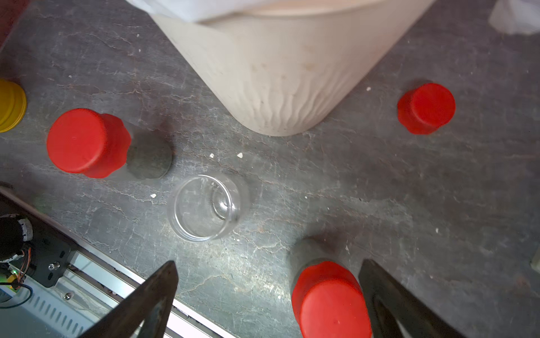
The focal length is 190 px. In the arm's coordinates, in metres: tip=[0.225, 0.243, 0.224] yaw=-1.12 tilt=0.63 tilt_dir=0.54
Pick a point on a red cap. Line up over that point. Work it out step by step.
Red cap: pixel (89, 139)
Where the gripper would land: (277, 222)
Gap right in the image ≈ -0.190 m
Gap up in the image ≈ 0.091 m
Image right, in the arm's axes = (cos(yaw), sin(yaw)) = (cos(-1.12), sin(-1.12)) = (0.436, -0.900)
Image up, in the arm's axes = (-sin(yaw), cos(yaw)) = (0.900, 0.436)
Move = gap right × image right + gap up × image up = -0.190 × (0.436, -0.900) + 0.091 × (0.900, 0.436) = (-0.001, 0.211) m
New position = tip + move = (0.225, 0.243) + (-0.001, 0.211) = (0.224, 0.454) m
Distance to move = √((-0.001)² + 0.211²) = 0.211 m
Lined up to begin with (within 0.02 m)? 0.211 ≥ 0.02, so no
